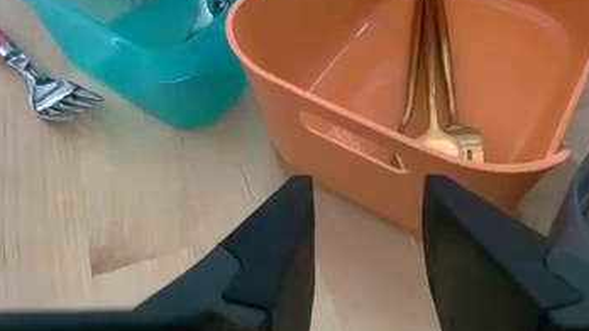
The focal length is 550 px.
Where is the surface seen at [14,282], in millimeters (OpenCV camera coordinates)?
(-120, 50, 247)

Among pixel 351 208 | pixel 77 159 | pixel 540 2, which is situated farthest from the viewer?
pixel 540 2

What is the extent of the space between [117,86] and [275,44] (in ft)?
0.315

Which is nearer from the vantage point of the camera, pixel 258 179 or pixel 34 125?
pixel 258 179

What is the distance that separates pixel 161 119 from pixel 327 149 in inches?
4.27

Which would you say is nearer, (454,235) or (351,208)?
(454,235)

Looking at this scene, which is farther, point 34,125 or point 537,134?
point 34,125

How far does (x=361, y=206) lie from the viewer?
0.852 feet

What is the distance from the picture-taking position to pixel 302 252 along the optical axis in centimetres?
7.9

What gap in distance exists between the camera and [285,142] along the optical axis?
24.7 centimetres

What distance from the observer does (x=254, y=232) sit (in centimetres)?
7.9

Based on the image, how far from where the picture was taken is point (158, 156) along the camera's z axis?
11.11 inches

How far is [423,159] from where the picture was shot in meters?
0.184

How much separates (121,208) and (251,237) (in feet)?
0.664

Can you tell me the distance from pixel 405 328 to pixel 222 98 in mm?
143

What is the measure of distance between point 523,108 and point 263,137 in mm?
139

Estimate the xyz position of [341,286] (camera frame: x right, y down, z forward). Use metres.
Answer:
(0.020, 0.051, 0.238)

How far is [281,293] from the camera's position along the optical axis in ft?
0.216

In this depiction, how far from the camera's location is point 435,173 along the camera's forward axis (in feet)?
0.619

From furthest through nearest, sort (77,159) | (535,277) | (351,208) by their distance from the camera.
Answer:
(77,159)
(351,208)
(535,277)

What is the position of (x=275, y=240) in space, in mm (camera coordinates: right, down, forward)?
(-3, 10, 76)

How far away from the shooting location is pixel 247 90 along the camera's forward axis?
30.6cm

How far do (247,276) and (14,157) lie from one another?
258 millimetres
